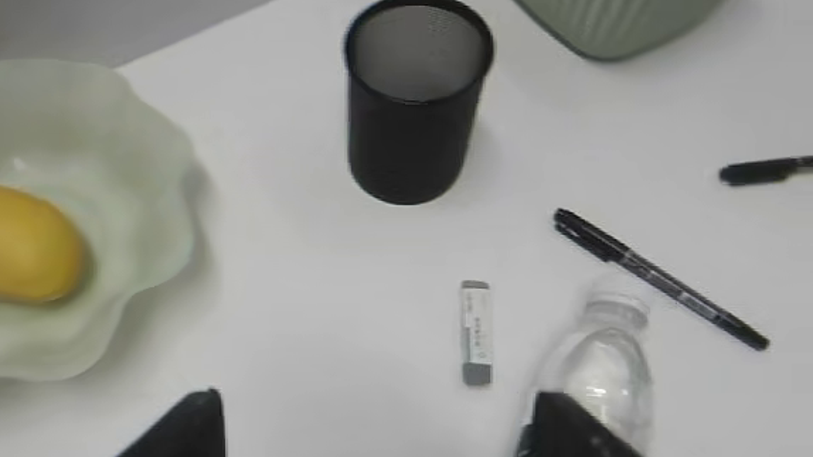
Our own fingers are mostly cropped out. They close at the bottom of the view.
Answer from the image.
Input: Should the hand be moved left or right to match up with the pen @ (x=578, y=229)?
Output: It's right for the pen @ (x=578, y=229).
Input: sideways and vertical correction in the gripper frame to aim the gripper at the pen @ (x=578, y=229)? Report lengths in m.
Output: It's 0.120 meters to the right and 0.055 meters down.
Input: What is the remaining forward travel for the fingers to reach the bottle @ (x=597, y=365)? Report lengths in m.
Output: Estimated 0.216 meters.
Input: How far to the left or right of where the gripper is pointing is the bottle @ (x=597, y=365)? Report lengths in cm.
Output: 11.5 centimeters to the right.
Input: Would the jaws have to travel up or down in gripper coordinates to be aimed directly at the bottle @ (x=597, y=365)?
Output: It's down.
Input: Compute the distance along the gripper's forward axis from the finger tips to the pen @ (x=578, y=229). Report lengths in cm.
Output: Estimated 28.6 centimeters.
